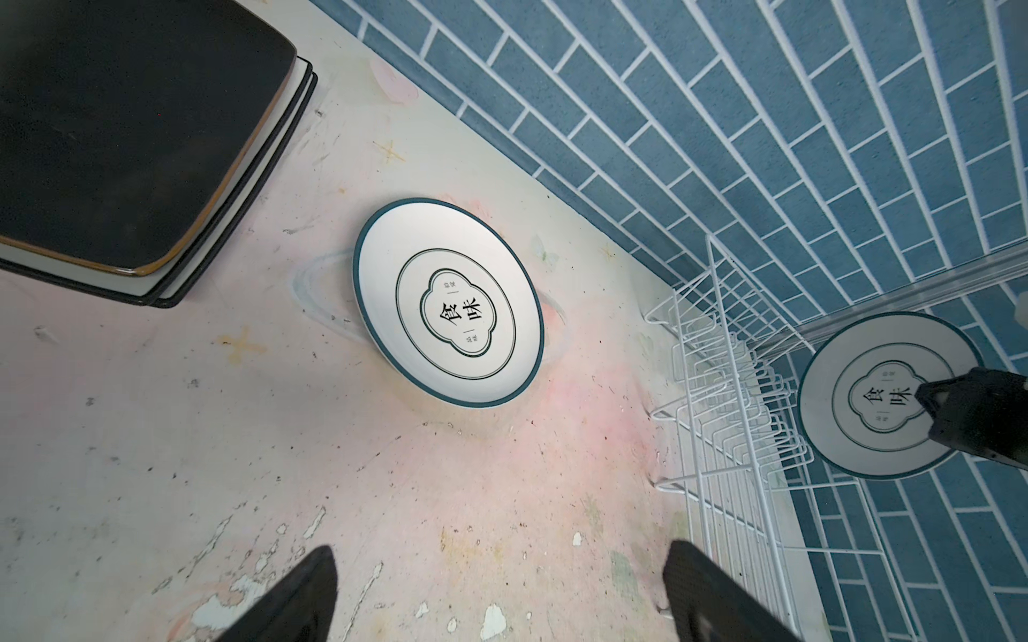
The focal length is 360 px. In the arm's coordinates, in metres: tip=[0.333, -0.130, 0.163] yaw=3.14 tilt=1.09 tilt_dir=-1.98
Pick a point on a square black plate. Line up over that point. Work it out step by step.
Square black plate: at (122, 127)
Spot straight below the gripper: (328, 559)
Offset right in the picture ≈ -0.144 m
Offset up in the picture ≈ 0.178 m
Picture right, in the arm's axes = (cos(yaw), sin(yaw)) = (cos(3.14), sin(3.14)) = (-1.000, 0.002)
Picture up, in the arm's axes = (-sin(yaw), cos(yaw)) = (-0.002, -1.000)
Move = offset right × picture right + offset up × picture up = -0.144 × (-1.000, 0.002) + 0.178 × (-0.002, -1.000) = (0.144, -0.178) m
New position = tip + move = (0.333, -0.130) + (0.144, -0.178) = (0.477, -0.308) m
Distance to move = √(0.144² + (-0.178)²) = 0.229 m
Already lined up (within 0.02 m)? 0.229 ≥ 0.02, so no
